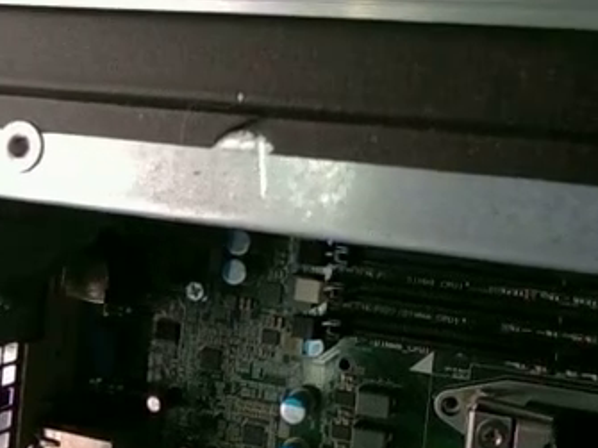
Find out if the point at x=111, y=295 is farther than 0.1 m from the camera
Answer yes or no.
Yes.
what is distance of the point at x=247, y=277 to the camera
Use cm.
About 21.8 cm from the camera.
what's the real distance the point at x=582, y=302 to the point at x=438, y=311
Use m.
Looks like 0.039 m.
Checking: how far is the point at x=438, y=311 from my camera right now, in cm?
It's about 20.0 cm away.
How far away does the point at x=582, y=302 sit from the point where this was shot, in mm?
Close to 186 mm.
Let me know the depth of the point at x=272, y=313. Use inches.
Its depth is about 8.6 in.
